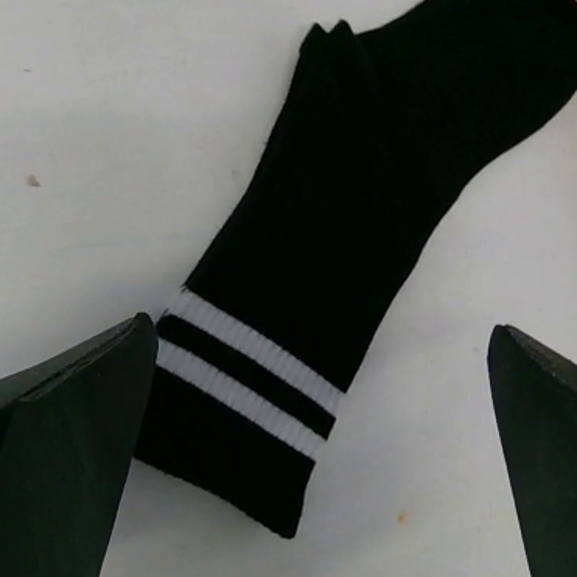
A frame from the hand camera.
In a left-right flipped copy of this picture, which side would the black sock located at <400, 108> be on relative to the striped cuff, left or right?
Left.

If you crop this photo a little at a time from the bottom edge, which of the black sock located at <400, 108> or the striped cuff gets cut off first?
The striped cuff.

Would sliding the striped cuff rightward in the image start closing the horizontal gap to the black sock located at <400, 108>?
Yes.

